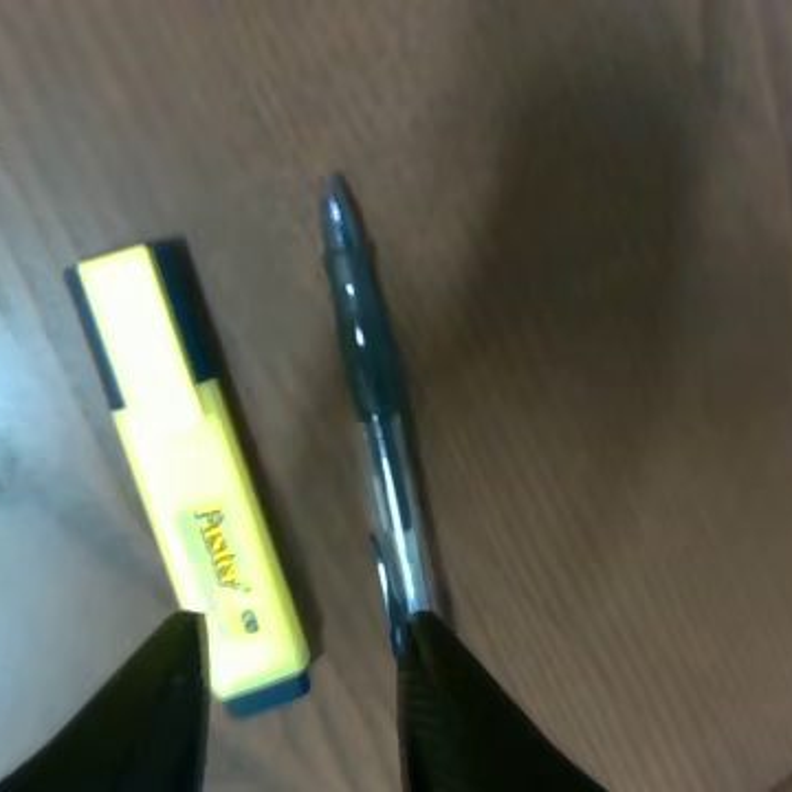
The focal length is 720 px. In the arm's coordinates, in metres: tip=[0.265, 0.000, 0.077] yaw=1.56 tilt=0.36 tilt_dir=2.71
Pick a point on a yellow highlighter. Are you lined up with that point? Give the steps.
Yellow highlighter: at (194, 471)
Spot straight below the gripper: (246, 503)
Error right in the picture ≈ -0.011 m
Error up in the picture ≈ 0.008 m
Picture right, in the arm's axes = (cos(yaw), sin(yaw)) = (cos(1.56), sin(1.56)) = (0.011, 1.000)
Picture up, in the arm's axes = (-sin(yaw), cos(yaw)) = (-1.000, 0.011)
Move = error right × picture right + error up × picture up = -0.011 × (0.011, 1.000) + 0.008 × (-1.000, 0.011) = (-0.008, -0.011) m
New position = tip + move = (0.265, 0.000) + (-0.008, -0.011) = (0.257, -0.011) m
Length of the move = √((-0.008)² + (-0.011)²) = 0.014 m
Lined up (within 0.02 m)? 0.014 < 0.02, so yes
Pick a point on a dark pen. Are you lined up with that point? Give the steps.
Dark pen: at (379, 443)
Spot straight below the gripper: (246, 503)
Error right in the picture ≈ 0.035 m
Error up in the picture ≈ 0.011 m
Picture right, in the arm's axes = (cos(yaw), sin(yaw)) = (cos(1.56), sin(1.56)) = (0.011, 1.000)
Picture up, in the arm's axes = (-sin(yaw), cos(yaw)) = (-1.000, 0.011)
Move = error right × picture right + error up × picture up = 0.035 × (0.011, 1.000) + 0.011 × (-1.000, 0.011) = (-0.011, 0.035) m
New position = tip + move = (0.265, 0.000) + (-0.011, 0.035) = (0.254, 0.035) m
Length of the move = √((-0.011)² + 0.035²) = 0.037 m
Lined up (within 0.02 m)? 0.037 ≥ 0.02, so no
